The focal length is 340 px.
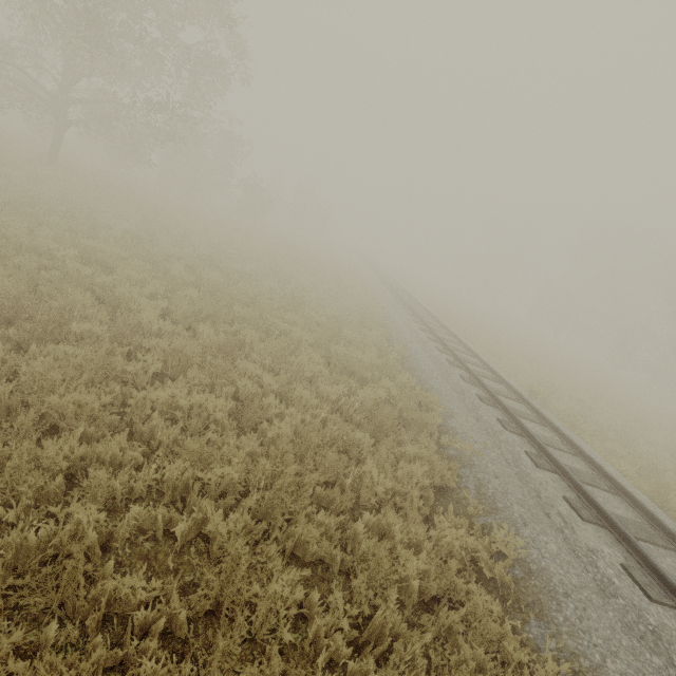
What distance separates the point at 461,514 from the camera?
5.23 m

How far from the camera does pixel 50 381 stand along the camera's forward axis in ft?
13.1

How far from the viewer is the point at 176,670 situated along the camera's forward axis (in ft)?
7.63

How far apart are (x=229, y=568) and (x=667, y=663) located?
479cm

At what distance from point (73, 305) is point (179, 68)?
16965 millimetres

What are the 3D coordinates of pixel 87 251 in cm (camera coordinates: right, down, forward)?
(-595, -204, 802)

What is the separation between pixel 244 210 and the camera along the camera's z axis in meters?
29.2

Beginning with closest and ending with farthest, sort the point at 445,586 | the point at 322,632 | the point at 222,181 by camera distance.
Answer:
the point at 322,632 < the point at 445,586 < the point at 222,181

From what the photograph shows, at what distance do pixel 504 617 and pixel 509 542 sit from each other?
0.88 m

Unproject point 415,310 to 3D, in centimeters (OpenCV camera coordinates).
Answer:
(446, -161, 1944)

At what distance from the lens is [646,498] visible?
7.92 meters

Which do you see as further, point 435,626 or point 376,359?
point 376,359

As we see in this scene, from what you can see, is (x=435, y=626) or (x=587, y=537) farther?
(x=587, y=537)

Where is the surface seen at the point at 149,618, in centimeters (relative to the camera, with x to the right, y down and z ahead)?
(-146, 216, 261)

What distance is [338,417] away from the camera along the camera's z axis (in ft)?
20.8

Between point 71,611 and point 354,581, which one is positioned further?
point 354,581

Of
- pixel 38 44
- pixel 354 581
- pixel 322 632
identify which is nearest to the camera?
pixel 322 632

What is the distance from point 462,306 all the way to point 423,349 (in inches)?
1080

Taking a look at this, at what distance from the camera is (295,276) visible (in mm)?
16859
